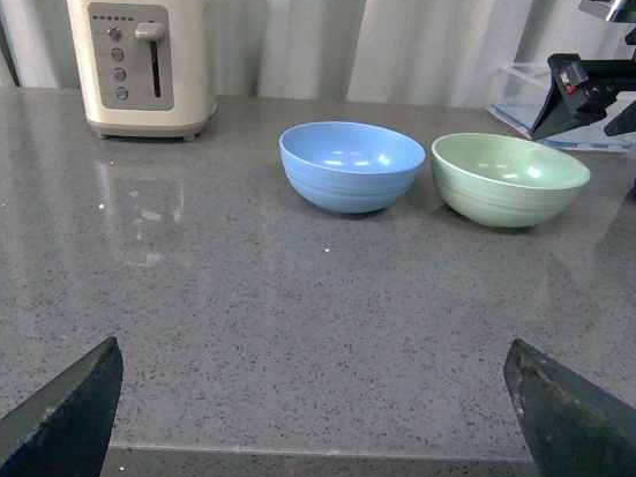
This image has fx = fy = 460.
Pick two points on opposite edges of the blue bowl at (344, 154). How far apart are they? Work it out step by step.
Physical span ≈ 11.5 cm
Edge pixels: (284, 167), (420, 167)
Span in pixels = 420 − 284 = 136 px
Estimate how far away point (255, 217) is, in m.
0.418
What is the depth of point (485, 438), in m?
0.230
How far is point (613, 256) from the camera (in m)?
0.388
